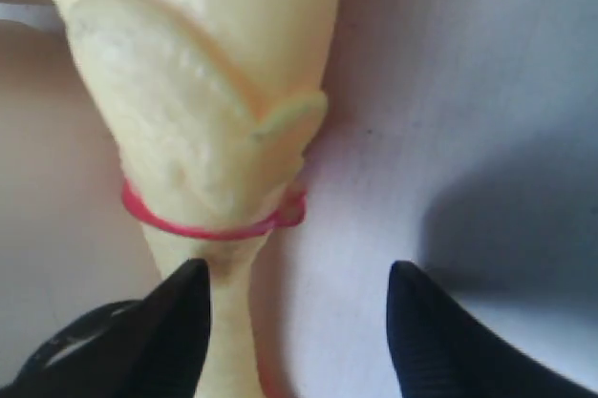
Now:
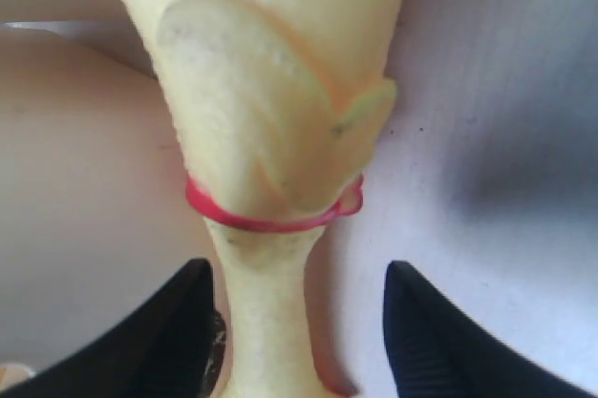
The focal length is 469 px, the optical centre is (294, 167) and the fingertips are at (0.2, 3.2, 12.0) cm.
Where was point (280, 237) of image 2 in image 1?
[214, 245]
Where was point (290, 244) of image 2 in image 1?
[226, 253]
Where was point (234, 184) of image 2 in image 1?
[159, 187]
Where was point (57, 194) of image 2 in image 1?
out of view
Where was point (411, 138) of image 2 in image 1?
[358, 146]
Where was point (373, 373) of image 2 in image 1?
[319, 391]
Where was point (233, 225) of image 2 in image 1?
[164, 231]
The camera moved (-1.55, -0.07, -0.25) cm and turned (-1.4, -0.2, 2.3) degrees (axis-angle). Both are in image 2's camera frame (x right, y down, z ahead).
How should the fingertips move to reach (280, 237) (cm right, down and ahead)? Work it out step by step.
Same point in image 1: (214, 245)
Lens distortion: small
With the camera's turn undone = (214, 245) rotated by (1.4, 0.2, -2.3) degrees = (219, 236)
Shift in x = 219 - 280 = -61 px
Pixels from centre = 219 - 294 = -75 px
Depth = (focal length × move right - pixels from centre × move ahead) / shift = (469 × (-1.55) - (-75) × (-0.25)) / (-61) = (-726.95 - 18.75) / (-61) = -745.7 / (-61) = 12.2 cm
Right of the camera = (x - centre x) × depth / focal length = (280 - 294) × 12.2 / 469 = -0.4 cm
Down from the camera = (y - centre y) × depth / focal length = (237 - 167) × 12.2 / 469 = 1.8 cm
Offset = (right, down, depth) - fingertips = (-0.4, 1.8, 12.2) - (0.2, 3.2, 12.0) = (-0.6, -1.4, 0.2) cm
Between the fingers? maybe
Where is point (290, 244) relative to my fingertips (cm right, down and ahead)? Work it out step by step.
Same point in image 1: (226, 253)
Lens distortion: small
With the camera's turn undone = (226, 253) rotated by (1.4, 0.2, -2.3) degrees = (231, 244)
Shift in x = 231 - 290 = -59 px
Pixels from centre = 231 - 294 = -63 px
Depth = (focal length × move right - pixels from centre × move ahead) / shift = (469 × (-1.55) - (-63) × (-0.25)) / (-59) = (-726.95 - 15.75) / (-59) = -742.7 / (-59) = 12.6 cm
Right of the camera = (x - centre x) × depth / focal length = (290 - 294) × 12.6 / 469 = -0.1 cm
Down from the camera = (y - centre y) × depth / focal length = (244 - 167) × 12.6 / 469 = 2.1 cm
Offset = (right, down, depth) - fingertips = (-0.1, 2.1, 12.6) - (0.2, 3.2, 12.0) = (-0.3, -1.1, 0.6) cm
Between the fingers? maybe
